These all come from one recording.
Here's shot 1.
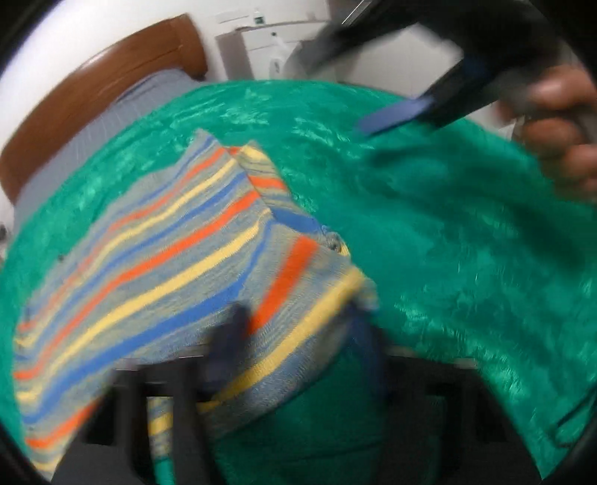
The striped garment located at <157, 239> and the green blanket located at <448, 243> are 180 mm apart.
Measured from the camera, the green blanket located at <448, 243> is 107 mm away.
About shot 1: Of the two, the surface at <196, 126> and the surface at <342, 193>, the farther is the surface at <196, 126>.
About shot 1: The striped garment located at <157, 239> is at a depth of 135 mm.
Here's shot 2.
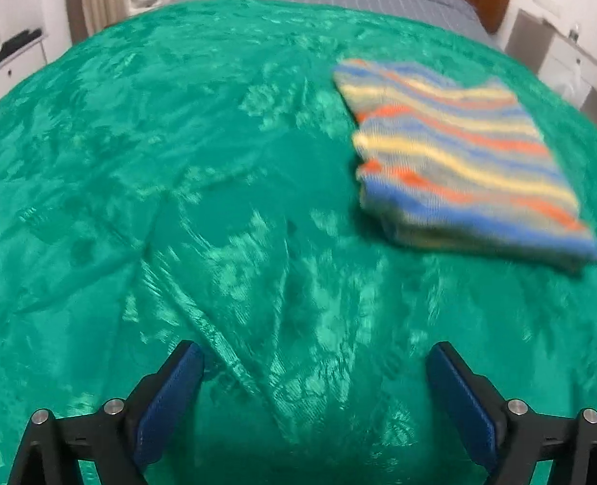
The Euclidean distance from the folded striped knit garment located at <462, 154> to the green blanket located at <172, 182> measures 172 mm.
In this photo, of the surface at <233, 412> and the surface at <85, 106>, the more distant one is the surface at <85, 106>.
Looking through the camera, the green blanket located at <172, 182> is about 152 mm away.
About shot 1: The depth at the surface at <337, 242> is 116 mm.
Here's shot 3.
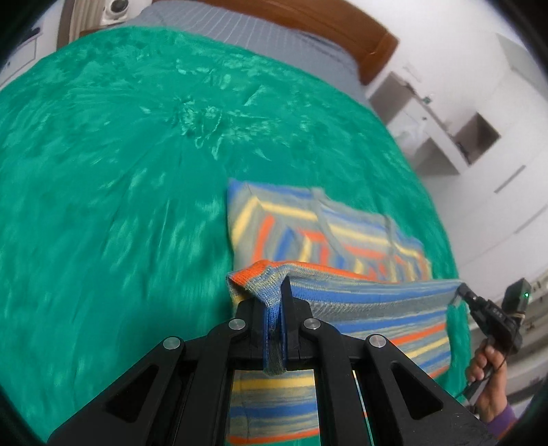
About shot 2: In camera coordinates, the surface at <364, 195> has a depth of 130 mm.
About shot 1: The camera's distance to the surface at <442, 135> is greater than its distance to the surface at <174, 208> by 24 mm.
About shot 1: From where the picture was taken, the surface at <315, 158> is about 172 mm away.
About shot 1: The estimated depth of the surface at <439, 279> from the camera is 96 mm.
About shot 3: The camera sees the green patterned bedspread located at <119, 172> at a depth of 176 mm.
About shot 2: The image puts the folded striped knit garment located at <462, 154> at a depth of 159 mm.
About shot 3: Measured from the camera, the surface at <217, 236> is 197 mm away.
